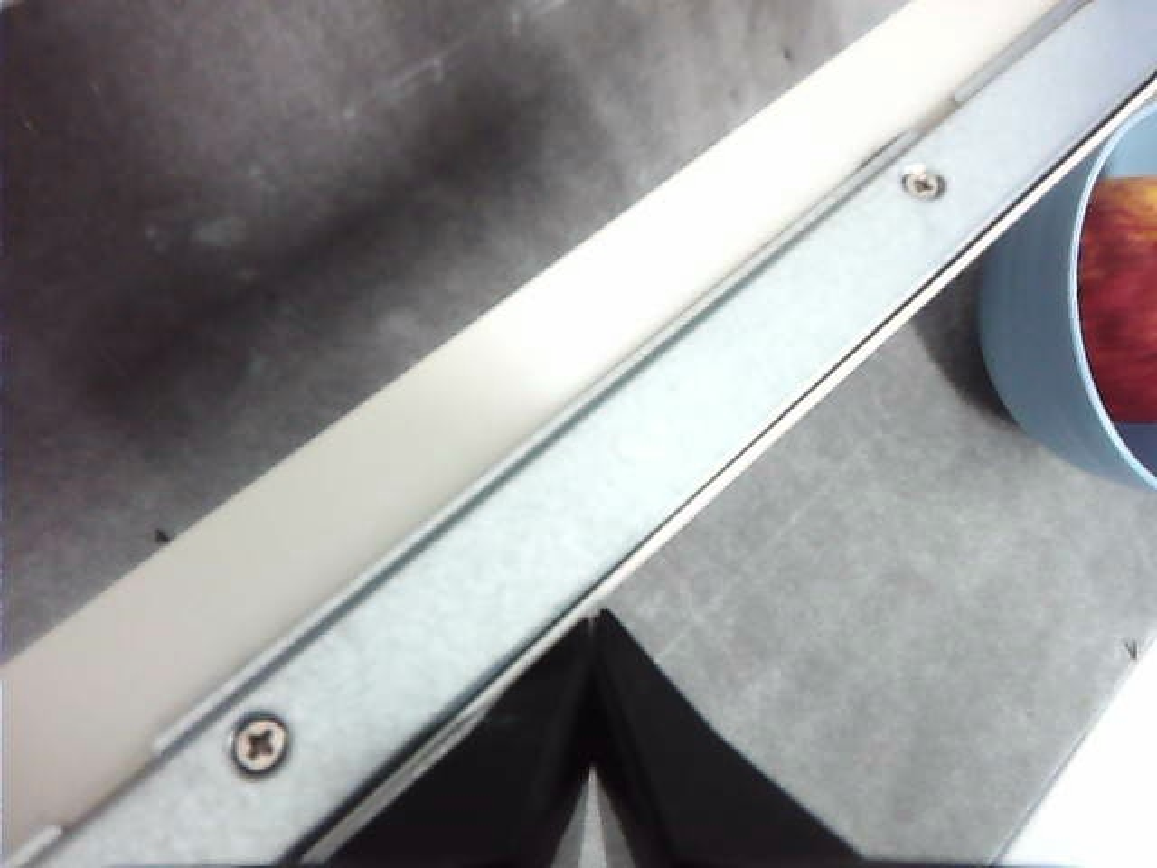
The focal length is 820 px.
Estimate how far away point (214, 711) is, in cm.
8.8
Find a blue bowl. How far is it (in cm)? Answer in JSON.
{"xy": [1031, 317], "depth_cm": 24.3}
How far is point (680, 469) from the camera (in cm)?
10.2
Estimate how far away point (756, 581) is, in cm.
25.1
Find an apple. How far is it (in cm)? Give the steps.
Pixel: (1118, 234)
Edge pixels: (1117, 179), (1117, 420)
Apparent span = 420 - 179 = 241 px
Real span ≈ 7.1 cm
Depth = focal length · real span / apparent span = 820 · 7.1 / 241 = 24.2 cm
